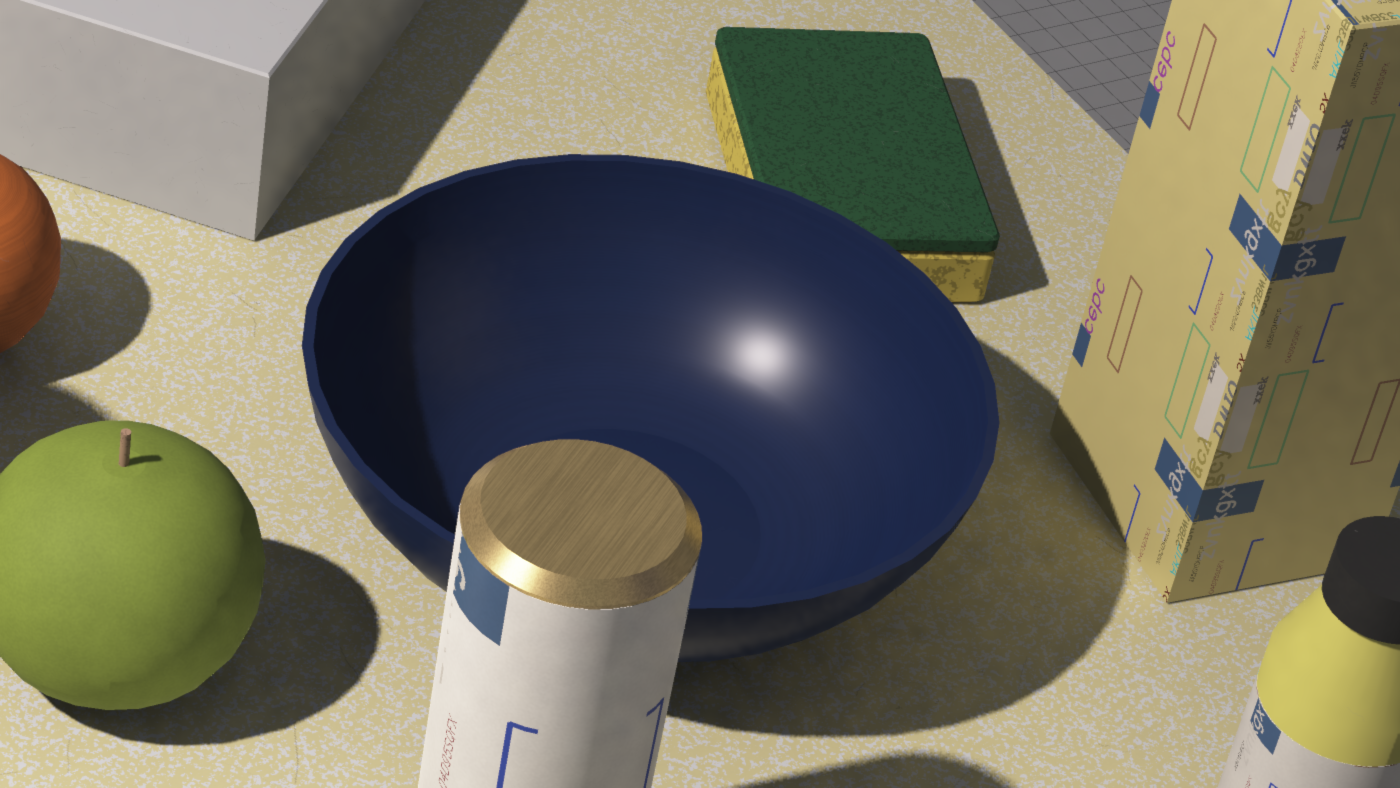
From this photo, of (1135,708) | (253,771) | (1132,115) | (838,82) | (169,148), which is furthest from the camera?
(1132,115)

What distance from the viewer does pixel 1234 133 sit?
3.046 ft

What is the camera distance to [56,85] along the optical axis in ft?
3.420

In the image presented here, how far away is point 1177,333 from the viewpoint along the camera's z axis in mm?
968

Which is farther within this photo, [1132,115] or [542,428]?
[1132,115]

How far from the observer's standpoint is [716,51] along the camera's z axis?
3.719 ft

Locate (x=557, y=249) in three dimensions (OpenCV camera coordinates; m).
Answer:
(-0.040, -0.040, 1.018)

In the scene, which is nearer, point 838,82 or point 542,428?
point 542,428

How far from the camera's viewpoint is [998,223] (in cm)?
111.8

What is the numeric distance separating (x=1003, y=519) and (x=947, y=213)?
0.109 m

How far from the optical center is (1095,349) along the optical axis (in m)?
1.011

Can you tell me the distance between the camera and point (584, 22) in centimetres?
116.8

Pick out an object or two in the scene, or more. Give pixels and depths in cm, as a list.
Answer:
- sponge (858, 140): 109.6 cm

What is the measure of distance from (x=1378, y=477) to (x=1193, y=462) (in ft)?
0.194

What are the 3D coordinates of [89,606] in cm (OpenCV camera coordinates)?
(-14.5, 5.0, 86.0)

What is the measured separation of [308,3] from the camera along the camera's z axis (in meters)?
1.047

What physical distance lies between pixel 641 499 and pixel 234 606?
13.7 centimetres

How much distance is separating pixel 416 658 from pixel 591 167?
159 mm
